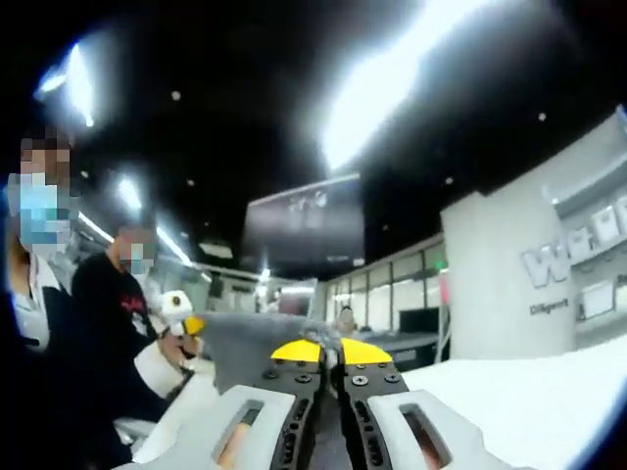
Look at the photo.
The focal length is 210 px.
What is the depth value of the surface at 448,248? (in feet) 8.7 ft
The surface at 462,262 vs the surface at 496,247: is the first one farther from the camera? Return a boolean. true
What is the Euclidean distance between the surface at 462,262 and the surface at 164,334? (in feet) 10.0 ft
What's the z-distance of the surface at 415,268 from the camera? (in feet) 13.4 ft
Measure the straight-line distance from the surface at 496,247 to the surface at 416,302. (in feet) 7.1 ft
